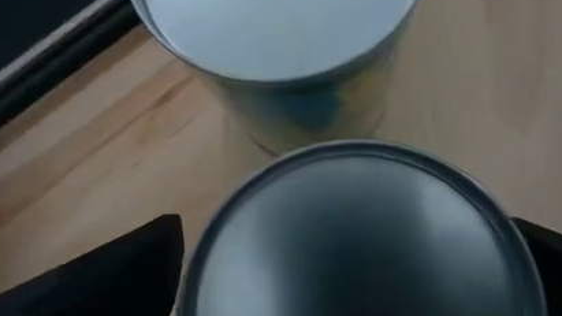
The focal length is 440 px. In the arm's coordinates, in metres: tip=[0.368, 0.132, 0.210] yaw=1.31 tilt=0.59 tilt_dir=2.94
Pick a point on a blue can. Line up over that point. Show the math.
Blue can: at (361, 275)
Where the gripper would land: (350, 241)
Error right in the picture ≈ 0.000 m
Error up in the picture ≈ -0.008 m
Picture right, in the arm's axes = (cos(yaw), sin(yaw)) = (cos(1.31), sin(1.31)) = (0.258, 0.966)
Picture up, in the arm's axes = (-sin(yaw), cos(yaw)) = (-0.966, 0.258)
Move = error right * picture right + error up * picture up = 0.000 * (0.258, 0.966) + (-0.008) * (-0.966, 0.258) = (0.008, -0.002) m
Goal = tip + move = (0.368, 0.132) + (0.008, -0.002) = (0.376, 0.130) m
Length of the move = sqrt(0.008^2 + (-0.002)^2) = 0.008 m
Lined up already (within 0.02 m)? 0.008 < 0.02, so yes
